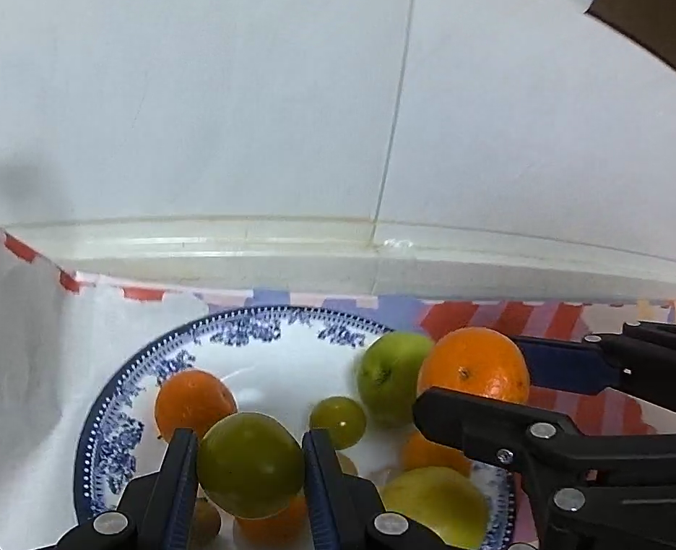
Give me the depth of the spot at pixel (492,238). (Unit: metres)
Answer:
0.334 m
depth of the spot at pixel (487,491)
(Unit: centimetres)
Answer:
19.8 cm
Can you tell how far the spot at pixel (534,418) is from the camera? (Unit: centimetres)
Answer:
11.1 cm
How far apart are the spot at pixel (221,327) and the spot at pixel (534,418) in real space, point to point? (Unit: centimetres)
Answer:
19.6 cm
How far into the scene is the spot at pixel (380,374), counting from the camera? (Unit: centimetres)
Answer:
21.9 cm
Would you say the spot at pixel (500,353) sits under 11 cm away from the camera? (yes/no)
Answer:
No
